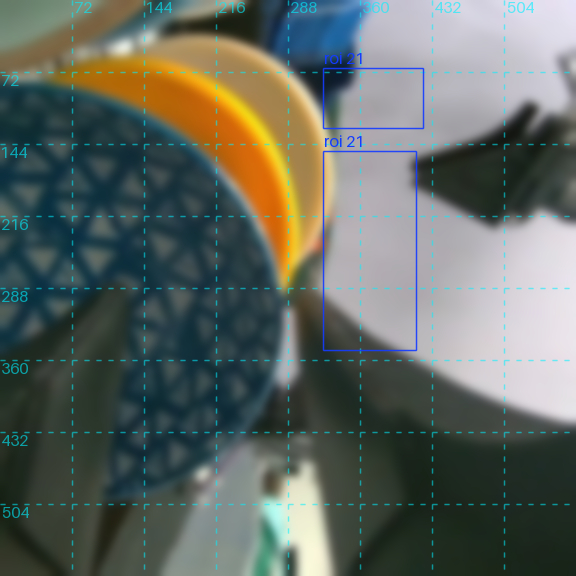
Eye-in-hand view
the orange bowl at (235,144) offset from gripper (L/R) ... right 7 millimeters
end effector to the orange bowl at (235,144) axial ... 58 millimeters
